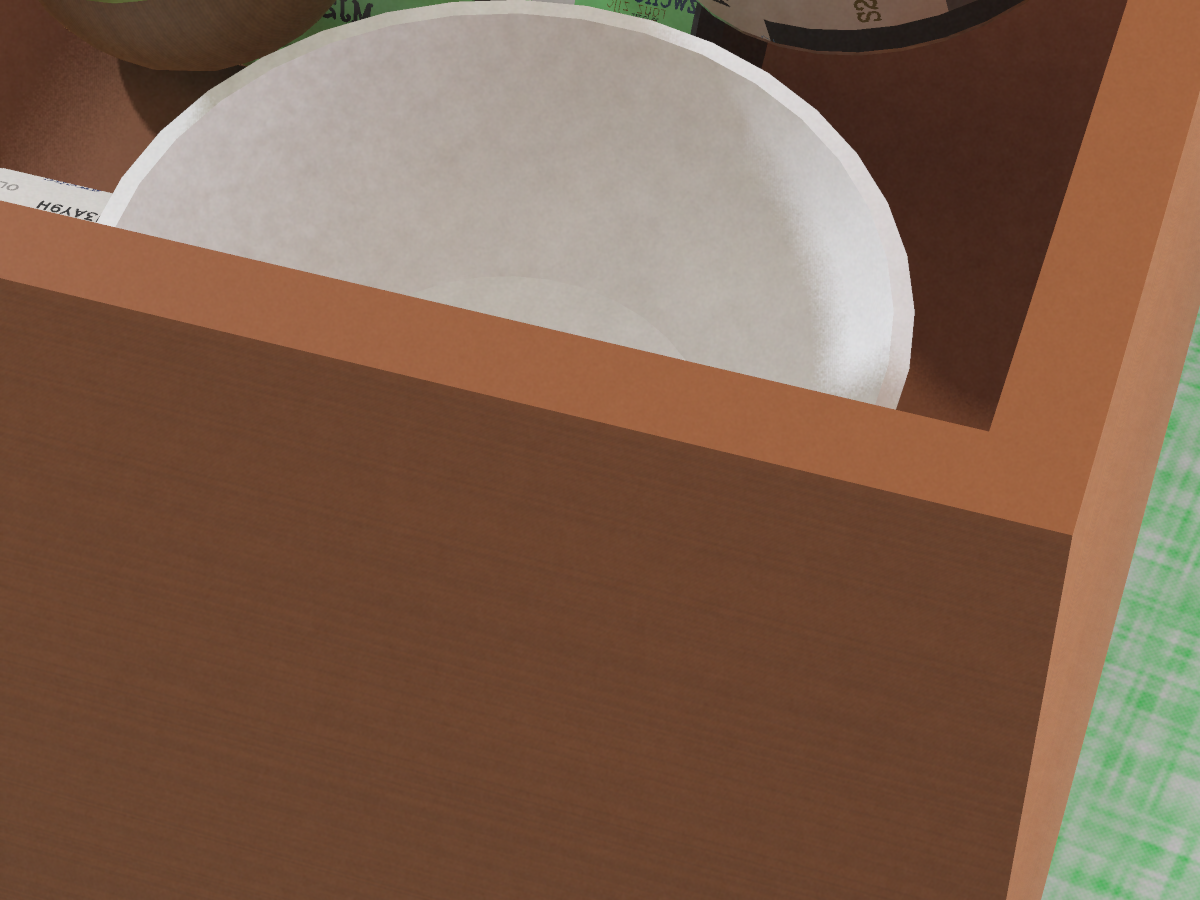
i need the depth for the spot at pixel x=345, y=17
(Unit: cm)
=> 54.2 cm
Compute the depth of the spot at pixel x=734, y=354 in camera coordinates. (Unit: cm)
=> 45.1 cm
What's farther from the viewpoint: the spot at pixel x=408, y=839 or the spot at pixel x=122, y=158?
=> the spot at pixel x=122, y=158
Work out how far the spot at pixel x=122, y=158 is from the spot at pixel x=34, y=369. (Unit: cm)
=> 25.5 cm
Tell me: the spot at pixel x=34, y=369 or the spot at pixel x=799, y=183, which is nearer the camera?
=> the spot at pixel x=34, y=369
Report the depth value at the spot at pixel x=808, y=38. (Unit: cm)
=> 49.5 cm
